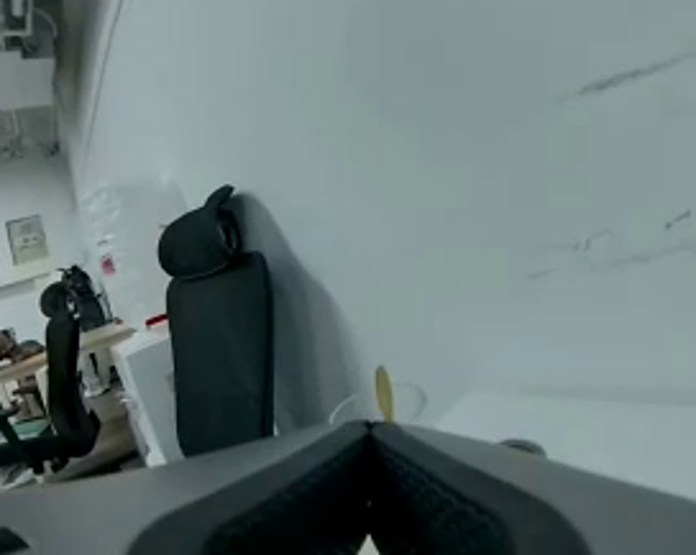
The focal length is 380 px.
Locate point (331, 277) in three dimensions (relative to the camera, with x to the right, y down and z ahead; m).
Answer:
(-0.029, 0.000, 0.668)

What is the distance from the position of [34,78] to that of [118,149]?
74.42 inches

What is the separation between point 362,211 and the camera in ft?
1.841

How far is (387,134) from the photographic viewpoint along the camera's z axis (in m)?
0.481

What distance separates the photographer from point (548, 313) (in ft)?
1.270

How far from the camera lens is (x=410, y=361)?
0.579 m

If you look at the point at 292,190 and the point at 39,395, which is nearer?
the point at 292,190

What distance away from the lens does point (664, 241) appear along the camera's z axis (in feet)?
0.917

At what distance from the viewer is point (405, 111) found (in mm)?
449

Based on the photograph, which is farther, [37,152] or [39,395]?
[37,152]

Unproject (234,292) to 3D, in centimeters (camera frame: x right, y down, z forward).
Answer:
(-22.2, 3.2, 74.8)

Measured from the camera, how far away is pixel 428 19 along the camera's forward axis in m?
0.381

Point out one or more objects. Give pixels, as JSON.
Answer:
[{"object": "spoon", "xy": [382, 392]}]

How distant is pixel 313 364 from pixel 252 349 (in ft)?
0.522

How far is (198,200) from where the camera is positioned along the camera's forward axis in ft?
3.423

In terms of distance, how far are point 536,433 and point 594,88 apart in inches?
13.38

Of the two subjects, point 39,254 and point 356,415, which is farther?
point 39,254

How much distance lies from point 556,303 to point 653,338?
10.4cm
